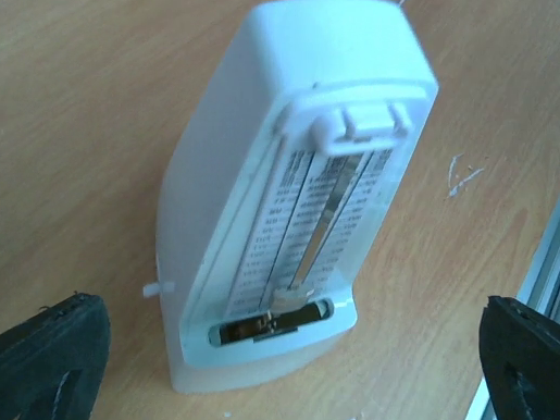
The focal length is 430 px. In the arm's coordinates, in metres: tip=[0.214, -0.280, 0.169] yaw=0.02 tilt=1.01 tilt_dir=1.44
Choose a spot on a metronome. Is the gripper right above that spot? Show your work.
Metronome: pixel (295, 184)
Where the gripper would land: (241, 366)
Offset right in the picture ~ -0.002 m
Offset up in the picture ~ 0.029 m
Picture right, in the arm's axes = (cos(yaw), sin(yaw)) = (cos(0.02), sin(0.02)) = (1.000, 0.020)
Picture up, in the arm's axes = (-sin(yaw), cos(yaw)) = (-0.020, 1.000)
Move = offset right * picture right + offset up * picture up = -0.002 * (1.000, 0.020) + 0.029 * (-0.020, 1.000) = (-0.003, 0.029) m
New position = tip + move = (0.214, -0.280) + (-0.003, 0.029) = (0.211, -0.251) m
Length of the move = sqrt((-0.003)**2 + 0.029**2) = 0.029 m
Lined up (within 0.02 m)? 0.029 >= 0.02, so no
